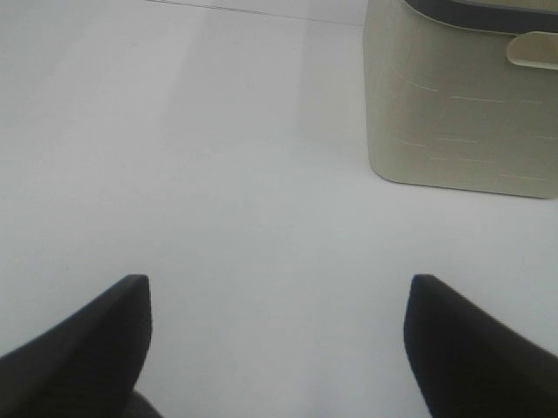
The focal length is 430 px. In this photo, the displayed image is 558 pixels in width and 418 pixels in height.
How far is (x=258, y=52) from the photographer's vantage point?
2.074 feet

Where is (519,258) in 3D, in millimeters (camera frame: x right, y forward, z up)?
(234, 429, -63)

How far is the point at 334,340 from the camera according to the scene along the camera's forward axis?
0.370 m

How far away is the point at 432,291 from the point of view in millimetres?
106

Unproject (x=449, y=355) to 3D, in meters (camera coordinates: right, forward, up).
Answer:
(0.037, 0.096, -0.035)

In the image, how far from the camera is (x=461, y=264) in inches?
16.62

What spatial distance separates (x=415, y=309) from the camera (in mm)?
115

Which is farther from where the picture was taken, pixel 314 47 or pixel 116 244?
pixel 314 47

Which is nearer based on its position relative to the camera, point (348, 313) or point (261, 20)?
point (348, 313)

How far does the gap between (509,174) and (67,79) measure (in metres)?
0.539

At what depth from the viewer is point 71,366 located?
77 millimetres

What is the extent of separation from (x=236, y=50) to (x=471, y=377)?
0.606 meters

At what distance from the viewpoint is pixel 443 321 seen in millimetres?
99

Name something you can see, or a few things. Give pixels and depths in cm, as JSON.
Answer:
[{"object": "beige bin", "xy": [462, 104], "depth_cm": 38.0}]

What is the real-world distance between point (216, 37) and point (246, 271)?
0.396 metres

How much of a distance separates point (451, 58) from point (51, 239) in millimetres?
390

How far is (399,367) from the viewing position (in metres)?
0.358

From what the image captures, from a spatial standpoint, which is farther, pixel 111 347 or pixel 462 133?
pixel 462 133
